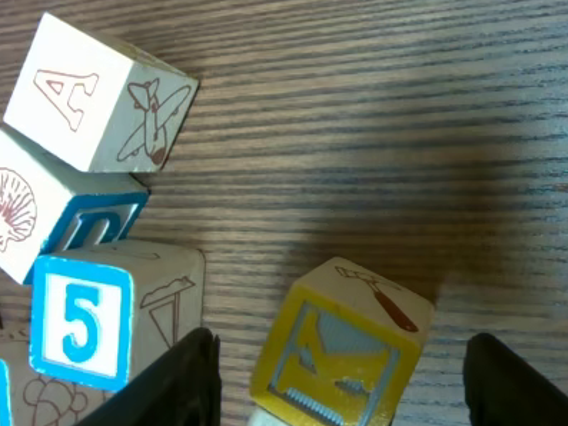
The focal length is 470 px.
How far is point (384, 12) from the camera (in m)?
0.123
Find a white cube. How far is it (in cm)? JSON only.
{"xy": [35, 207], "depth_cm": 11.5}
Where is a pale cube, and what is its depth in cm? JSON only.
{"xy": [118, 289], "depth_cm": 11.0}
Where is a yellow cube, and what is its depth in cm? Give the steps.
Position in the image: (346, 339)
Endpoints: (275, 324), (406, 384)
Size in the image = √((406 - 275)² + (384 - 324)²) = 144 px
Real size ≈ 2.9 cm
Depth = focal length · real size / size in the image = 470 · 2.9 / 144 = 9.5 cm
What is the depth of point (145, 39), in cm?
14.2
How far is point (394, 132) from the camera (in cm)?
12.3
